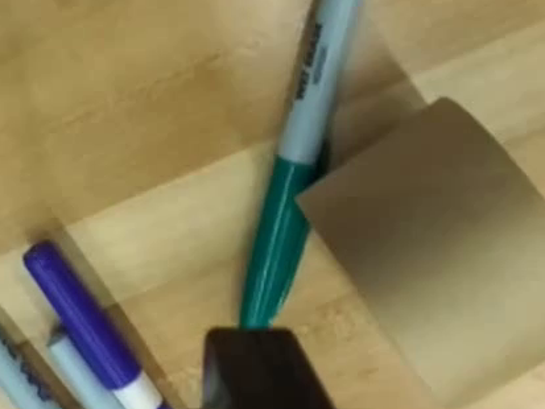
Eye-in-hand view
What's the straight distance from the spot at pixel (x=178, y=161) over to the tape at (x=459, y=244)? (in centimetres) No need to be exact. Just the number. 8
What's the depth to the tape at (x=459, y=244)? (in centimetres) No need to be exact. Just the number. 22
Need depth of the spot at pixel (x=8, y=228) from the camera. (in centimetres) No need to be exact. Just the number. 26
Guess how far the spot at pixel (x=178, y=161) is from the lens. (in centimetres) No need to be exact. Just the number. 27
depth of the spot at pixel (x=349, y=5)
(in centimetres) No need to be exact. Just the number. 25
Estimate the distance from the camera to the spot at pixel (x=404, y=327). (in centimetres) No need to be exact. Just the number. 22
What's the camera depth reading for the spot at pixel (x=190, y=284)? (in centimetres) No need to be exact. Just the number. 28
